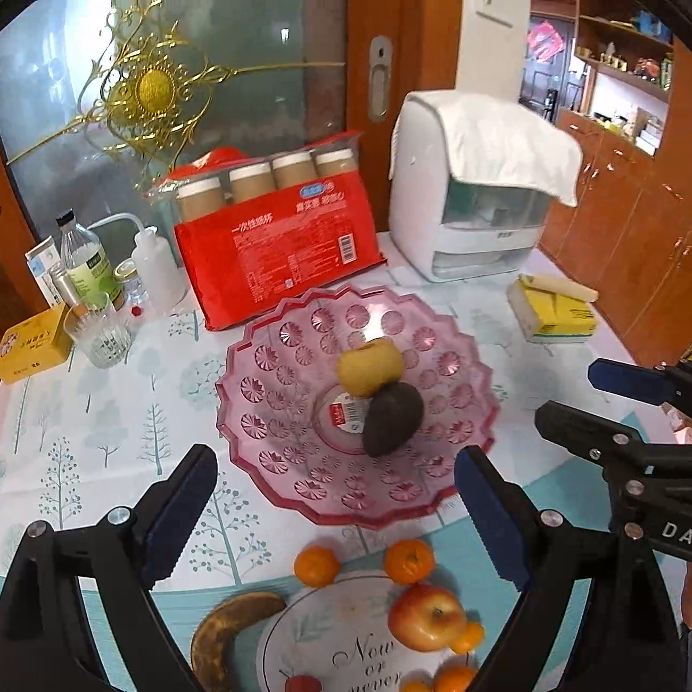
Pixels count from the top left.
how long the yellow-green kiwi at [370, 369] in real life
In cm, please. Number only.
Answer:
7.1
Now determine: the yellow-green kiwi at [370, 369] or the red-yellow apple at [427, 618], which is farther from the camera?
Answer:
yellow-green kiwi
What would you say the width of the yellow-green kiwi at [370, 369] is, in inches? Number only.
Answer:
1.9
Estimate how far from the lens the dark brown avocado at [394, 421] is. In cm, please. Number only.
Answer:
30.4
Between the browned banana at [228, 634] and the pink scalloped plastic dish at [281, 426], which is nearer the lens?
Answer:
browned banana
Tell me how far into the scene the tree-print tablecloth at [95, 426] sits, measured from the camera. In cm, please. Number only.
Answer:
34.5
